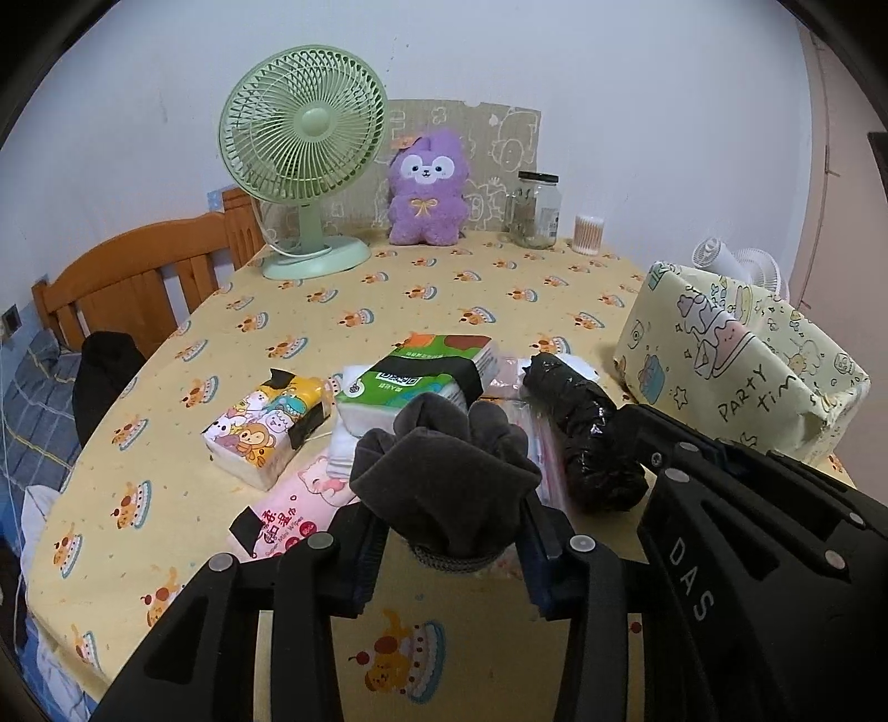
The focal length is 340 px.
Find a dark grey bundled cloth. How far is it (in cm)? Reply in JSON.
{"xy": [444, 472], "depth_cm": 8.5}
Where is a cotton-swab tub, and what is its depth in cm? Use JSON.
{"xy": [588, 232], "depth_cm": 55.0}
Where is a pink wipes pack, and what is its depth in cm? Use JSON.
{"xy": [294, 511], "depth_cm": 14.8}
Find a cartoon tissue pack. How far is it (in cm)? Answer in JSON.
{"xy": [266, 434], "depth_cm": 16.7}
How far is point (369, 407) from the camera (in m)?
0.151
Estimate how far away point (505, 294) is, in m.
0.385
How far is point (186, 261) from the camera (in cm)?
55.4
